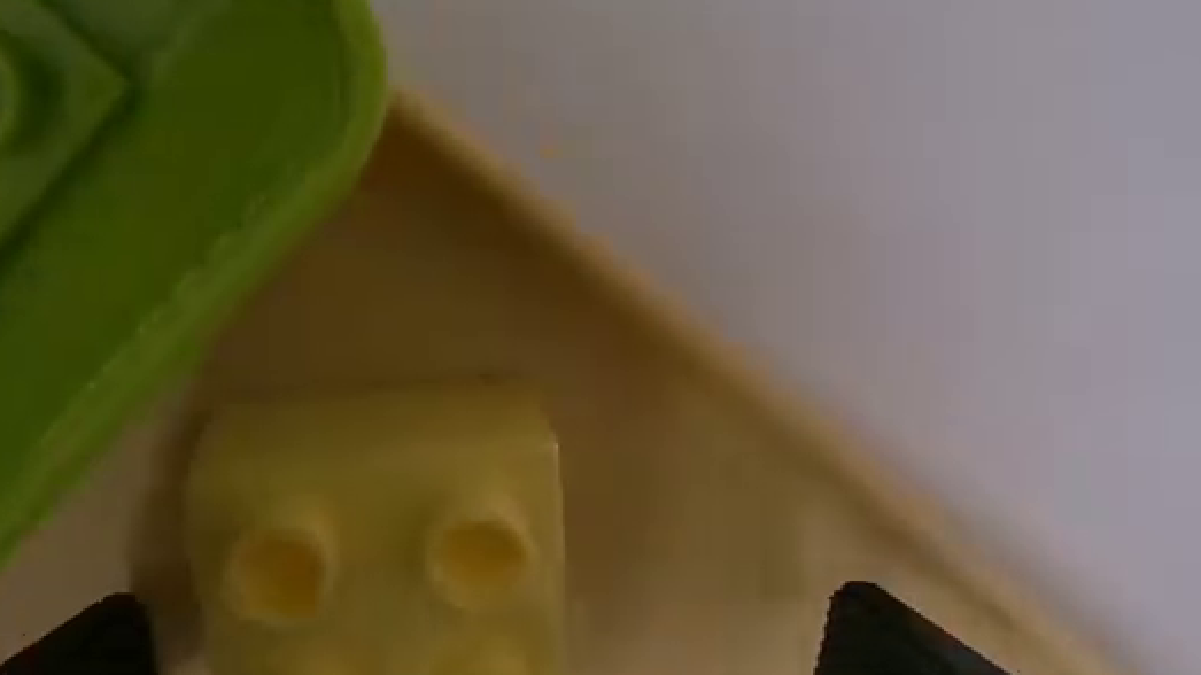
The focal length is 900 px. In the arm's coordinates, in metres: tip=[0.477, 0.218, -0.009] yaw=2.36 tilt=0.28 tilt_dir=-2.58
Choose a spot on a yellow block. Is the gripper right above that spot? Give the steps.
Yellow block: at (386, 607)
Where the gripper would land: (490, 639)
Error right in the picture ≈ -0.011 m
Error up in the picture ≈ 0.011 m
Picture right, in the arm's axes = (cos(yaw), sin(yaw)) = (cos(2.36), sin(2.36)) = (-0.710, 0.704)
Picture up, in the arm's axes = (-sin(yaw), cos(yaw)) = (-0.704, -0.710)
Move = error right × picture right + error up × picture up = -0.011 × (-0.710, 0.704) + 0.011 × (-0.704, -0.710) = (0.000, -0.016) m
New position = tip + move = (0.477, 0.218) + (0.000, -0.016) = (0.477, 0.202) m
Length of the move = √(0.000² + (-0.016)²) = 0.016 m
Lined up (within 0.02 m)? 0.016 < 0.02, so yes
